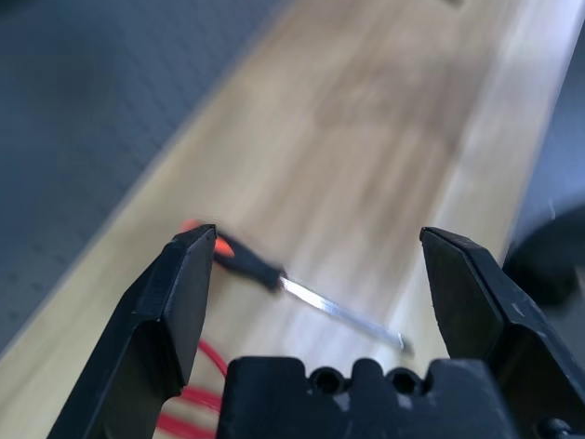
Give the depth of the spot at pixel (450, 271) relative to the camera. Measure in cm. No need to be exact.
10 cm
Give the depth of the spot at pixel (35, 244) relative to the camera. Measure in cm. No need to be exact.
26 cm
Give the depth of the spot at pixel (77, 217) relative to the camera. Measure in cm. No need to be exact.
28 cm
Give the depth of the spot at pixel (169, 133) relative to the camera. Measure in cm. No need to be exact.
33 cm
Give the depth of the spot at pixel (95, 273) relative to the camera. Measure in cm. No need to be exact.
29 cm
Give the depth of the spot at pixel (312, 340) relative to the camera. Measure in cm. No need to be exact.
24 cm
